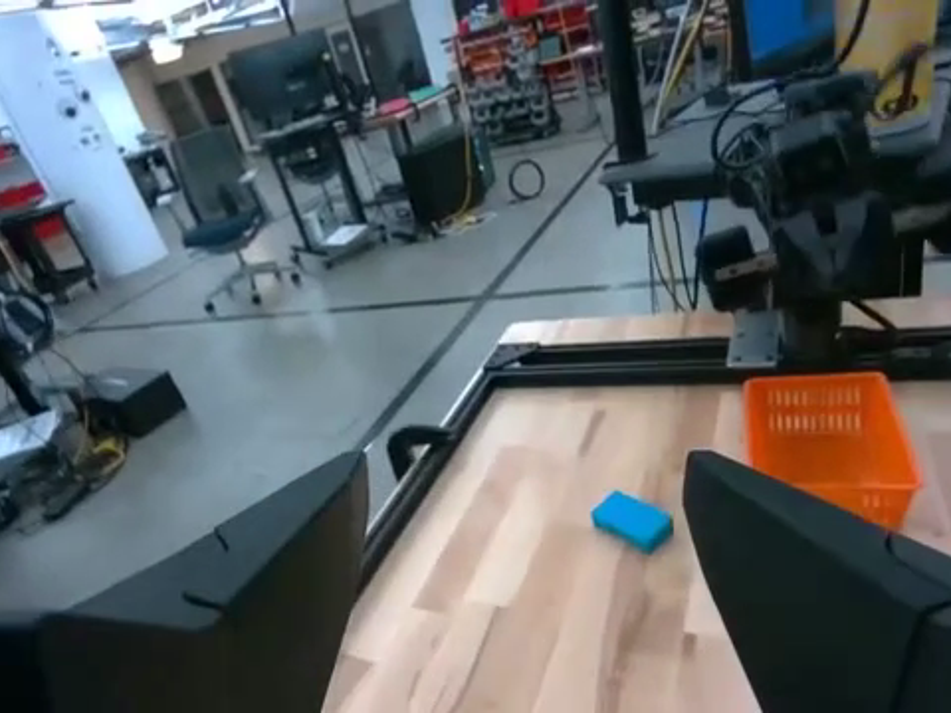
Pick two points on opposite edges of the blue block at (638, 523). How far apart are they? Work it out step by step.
Real size ≈ 6.5 cm
Edge pixels: (600, 502), (668, 539)
Size in the image = √((668 - 600)² + (539 - 502)²) = 77 px
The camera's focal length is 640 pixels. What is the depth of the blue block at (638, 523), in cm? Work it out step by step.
Depth = focal length · real size / size in the image = 640 · 6.5 / 77 = 54.0 cm
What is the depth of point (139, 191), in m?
5.849
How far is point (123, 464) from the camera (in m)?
2.984
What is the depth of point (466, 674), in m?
0.465
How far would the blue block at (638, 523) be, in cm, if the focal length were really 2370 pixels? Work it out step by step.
Depth = focal length · real size / size in the image = 2370 · 6.5 / 77 = 200.1 cm
